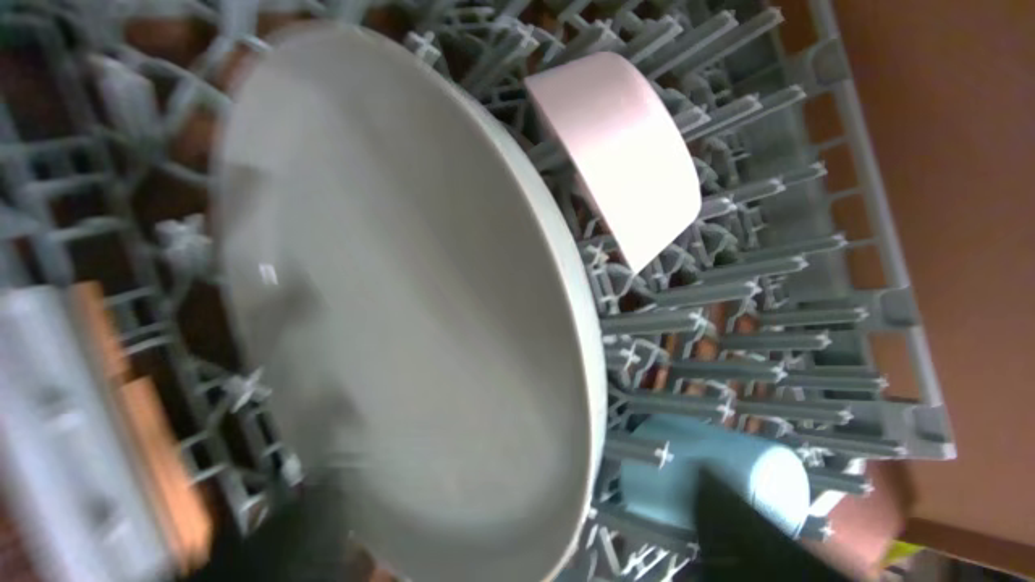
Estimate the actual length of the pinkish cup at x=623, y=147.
9.9 cm or so.
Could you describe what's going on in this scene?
A close, tilted view shows a grey plastic dish rack with a large pale plate standing in it. A light pink cup and a light blue cup-like item sit among the prongs on the right, while a blurry silver and orange object is at the left. The surface around the rack is reddish brown.
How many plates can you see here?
There is one plate.
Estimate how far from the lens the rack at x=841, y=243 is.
It's roughly 36.1 cm from the lens.
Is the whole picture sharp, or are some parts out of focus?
Some parts are out of focus, especially the left side and the bottom edge.
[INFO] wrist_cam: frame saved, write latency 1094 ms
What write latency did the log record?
1094 ms
